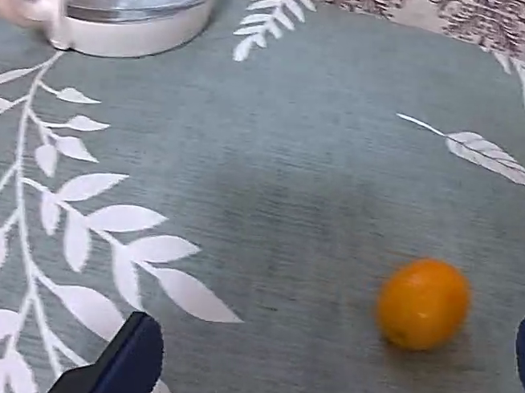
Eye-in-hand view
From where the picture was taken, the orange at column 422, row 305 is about 196 millimetres away.
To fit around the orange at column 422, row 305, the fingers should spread 39 millimetres.
